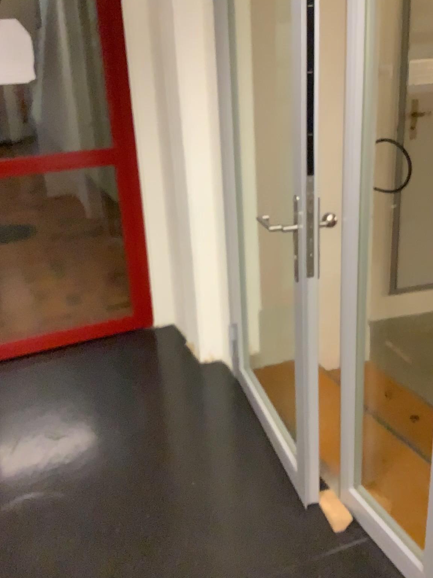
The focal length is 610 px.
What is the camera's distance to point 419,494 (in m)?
2.27

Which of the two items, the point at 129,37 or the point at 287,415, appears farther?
the point at 129,37

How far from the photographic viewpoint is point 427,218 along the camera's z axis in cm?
380

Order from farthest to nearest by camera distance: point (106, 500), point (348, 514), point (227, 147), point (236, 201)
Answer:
point (236, 201) → point (227, 147) → point (106, 500) → point (348, 514)

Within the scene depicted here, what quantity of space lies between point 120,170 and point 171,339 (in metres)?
1.01

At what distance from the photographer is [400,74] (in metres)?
3.39

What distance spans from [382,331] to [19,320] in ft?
7.66

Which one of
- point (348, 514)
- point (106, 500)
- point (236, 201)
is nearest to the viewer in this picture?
point (348, 514)

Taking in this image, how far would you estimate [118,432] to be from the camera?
2722 mm

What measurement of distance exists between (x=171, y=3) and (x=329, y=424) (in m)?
1.88

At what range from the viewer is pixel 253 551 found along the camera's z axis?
81.4 inches

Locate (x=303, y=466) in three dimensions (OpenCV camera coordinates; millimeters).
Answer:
(309, 624, 2185)

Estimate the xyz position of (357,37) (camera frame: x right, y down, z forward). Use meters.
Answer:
(0.38, -0.68, 1.61)

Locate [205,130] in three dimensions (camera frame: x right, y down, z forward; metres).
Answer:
(-0.05, -0.71, 2.69)

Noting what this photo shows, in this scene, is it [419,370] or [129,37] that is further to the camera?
[419,370]

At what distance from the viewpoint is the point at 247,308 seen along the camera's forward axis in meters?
3.06

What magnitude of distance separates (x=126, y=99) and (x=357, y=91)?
5.95ft

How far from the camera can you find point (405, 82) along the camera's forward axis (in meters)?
3.40

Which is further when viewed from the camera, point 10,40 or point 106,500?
point 10,40

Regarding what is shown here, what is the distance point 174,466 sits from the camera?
2.49 m

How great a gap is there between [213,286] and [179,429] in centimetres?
71

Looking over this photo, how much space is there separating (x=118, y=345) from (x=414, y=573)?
81.0 inches

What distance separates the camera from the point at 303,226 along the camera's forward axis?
1879mm
